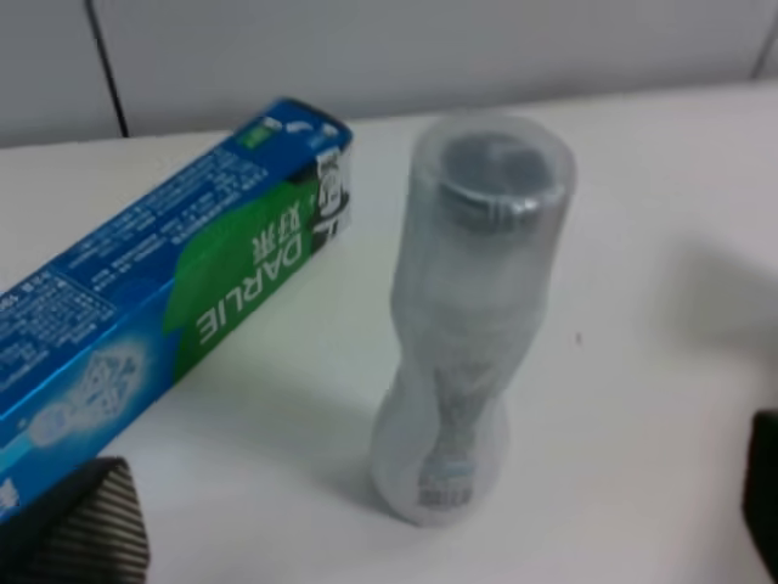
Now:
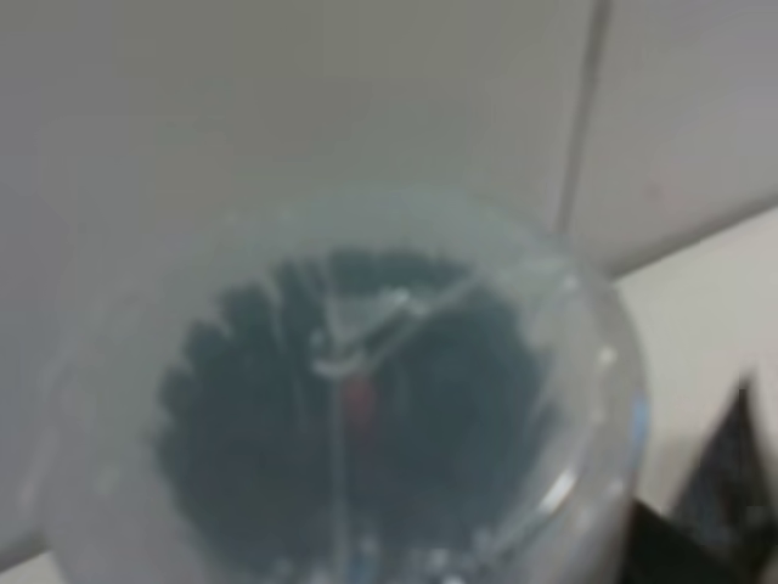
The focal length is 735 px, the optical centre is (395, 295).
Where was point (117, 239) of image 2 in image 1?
out of view
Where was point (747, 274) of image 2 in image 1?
out of view
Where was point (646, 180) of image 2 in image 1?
out of view
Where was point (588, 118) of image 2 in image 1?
out of view
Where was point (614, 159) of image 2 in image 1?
out of view
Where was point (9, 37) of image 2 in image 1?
out of view
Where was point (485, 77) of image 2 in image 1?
out of view
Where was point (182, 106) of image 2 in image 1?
out of view
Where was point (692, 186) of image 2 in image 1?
out of view
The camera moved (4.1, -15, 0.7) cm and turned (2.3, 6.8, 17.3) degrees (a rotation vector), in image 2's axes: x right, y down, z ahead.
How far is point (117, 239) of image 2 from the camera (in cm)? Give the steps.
Match in image 1: out of view, so can't triangulate
Depth by eye ~ 37.9 cm
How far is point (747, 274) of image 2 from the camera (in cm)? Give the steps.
Match in image 1: out of view, so can't triangulate
Depth by eye ~ 64.4 cm
